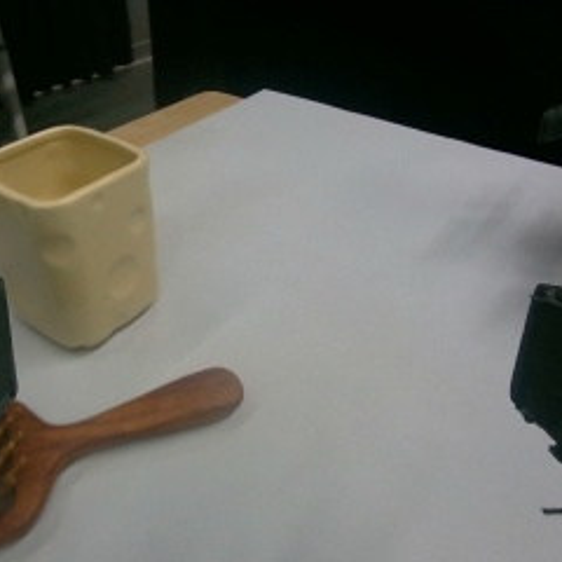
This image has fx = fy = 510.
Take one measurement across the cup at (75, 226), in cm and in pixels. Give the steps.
Actual span ≈ 13.3 cm
Opposite edges: (44, 132), (110, 332)
Span in the image = √((110 − 44)² + (332 − 132)²) = 211 px
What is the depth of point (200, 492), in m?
0.254
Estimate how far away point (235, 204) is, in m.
0.464
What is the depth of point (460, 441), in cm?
27.6
